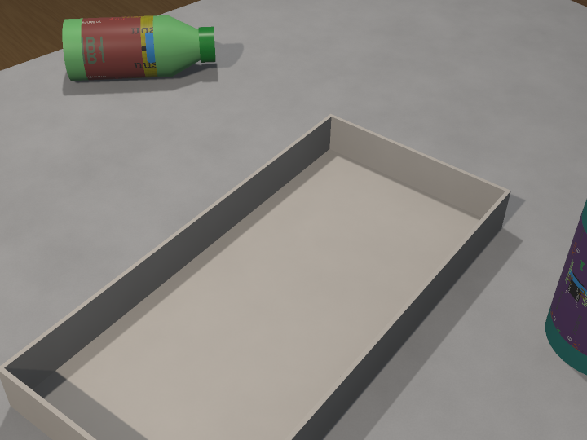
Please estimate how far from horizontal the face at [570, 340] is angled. 90°.
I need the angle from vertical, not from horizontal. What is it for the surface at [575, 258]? 0°.
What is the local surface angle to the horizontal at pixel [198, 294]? 0°.
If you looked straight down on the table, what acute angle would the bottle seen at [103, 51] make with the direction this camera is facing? 83°.
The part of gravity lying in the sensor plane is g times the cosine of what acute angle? 41°.
